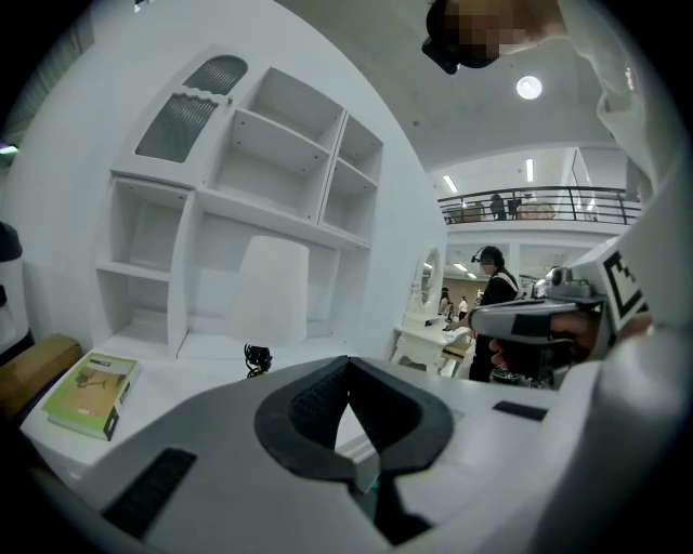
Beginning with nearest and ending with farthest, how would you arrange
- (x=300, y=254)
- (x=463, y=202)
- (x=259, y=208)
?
(x=300, y=254)
(x=259, y=208)
(x=463, y=202)

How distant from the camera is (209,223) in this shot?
543mm

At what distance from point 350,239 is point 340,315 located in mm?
413

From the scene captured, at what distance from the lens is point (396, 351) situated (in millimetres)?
1378

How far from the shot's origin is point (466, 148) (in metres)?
3.323

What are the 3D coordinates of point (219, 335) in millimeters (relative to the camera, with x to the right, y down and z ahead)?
(-543, 257, 574)

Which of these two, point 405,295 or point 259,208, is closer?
point 259,208

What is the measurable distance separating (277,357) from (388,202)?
122.7 centimetres

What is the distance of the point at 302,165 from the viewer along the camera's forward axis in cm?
66.9

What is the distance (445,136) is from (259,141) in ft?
17.520

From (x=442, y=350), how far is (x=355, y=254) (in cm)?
100.2

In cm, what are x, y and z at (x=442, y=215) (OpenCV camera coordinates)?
(130.3, -82.1, 196.4)

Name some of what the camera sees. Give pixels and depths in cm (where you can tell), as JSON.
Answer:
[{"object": "shade", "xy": [272, 290], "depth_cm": 24.8}, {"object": "coiled black cord", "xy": [256, 357]}]

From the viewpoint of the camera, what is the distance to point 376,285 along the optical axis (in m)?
1.179

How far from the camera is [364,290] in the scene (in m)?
0.761

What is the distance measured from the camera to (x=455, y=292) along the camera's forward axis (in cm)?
489.6

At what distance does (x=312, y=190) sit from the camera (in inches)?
25.14

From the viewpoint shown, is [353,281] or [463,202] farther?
[463,202]
